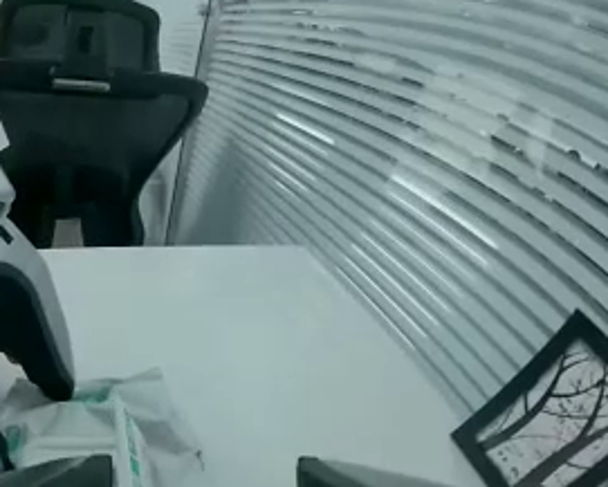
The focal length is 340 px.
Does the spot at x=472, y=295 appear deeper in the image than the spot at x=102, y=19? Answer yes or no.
no

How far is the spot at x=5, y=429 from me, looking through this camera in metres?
roughly 0.111 m

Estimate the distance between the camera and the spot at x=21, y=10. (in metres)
roughly 0.392 m

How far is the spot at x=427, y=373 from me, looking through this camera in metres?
roughly 0.382 m

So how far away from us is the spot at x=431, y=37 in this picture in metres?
roughly 0.398 m

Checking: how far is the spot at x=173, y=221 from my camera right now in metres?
roughly 1.033 m

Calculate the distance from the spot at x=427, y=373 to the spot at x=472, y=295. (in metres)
roughly 0.100 m

